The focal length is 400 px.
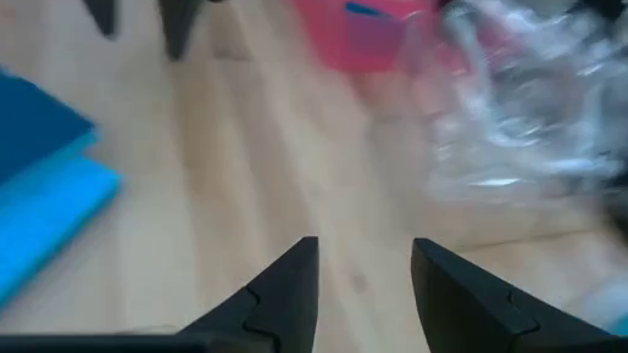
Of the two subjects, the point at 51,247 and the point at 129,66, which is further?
the point at 129,66

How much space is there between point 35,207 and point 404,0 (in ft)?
1.646

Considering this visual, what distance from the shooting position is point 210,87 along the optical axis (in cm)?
35.5

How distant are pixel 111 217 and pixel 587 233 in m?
0.439

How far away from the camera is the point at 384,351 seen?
257mm

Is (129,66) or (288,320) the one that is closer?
(288,320)

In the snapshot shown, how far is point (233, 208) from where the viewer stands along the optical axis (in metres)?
0.283

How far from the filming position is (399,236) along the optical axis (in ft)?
1.014

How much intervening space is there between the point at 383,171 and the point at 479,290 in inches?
10.98

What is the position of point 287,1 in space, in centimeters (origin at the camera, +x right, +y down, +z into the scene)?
(-3.2, -21.1, 48.2)

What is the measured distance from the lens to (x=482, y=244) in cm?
32.8

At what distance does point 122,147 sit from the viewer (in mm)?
288

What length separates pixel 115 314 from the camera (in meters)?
0.220

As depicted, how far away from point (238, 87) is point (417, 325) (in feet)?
0.829

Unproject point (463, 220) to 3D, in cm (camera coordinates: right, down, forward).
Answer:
(13.0, 3.9, 33.6)

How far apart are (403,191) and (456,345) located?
0.268 m

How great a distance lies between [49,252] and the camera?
0.228 meters

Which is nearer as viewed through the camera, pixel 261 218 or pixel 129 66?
pixel 261 218

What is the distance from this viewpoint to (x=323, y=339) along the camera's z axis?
0.252 meters

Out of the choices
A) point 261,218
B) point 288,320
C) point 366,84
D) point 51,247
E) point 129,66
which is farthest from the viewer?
point 366,84

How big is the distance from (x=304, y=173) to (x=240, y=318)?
0.259 metres

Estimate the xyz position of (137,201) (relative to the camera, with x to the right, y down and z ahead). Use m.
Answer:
(-0.117, 0.017, 0.266)

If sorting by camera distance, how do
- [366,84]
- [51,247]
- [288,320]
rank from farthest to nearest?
[366,84] → [51,247] → [288,320]
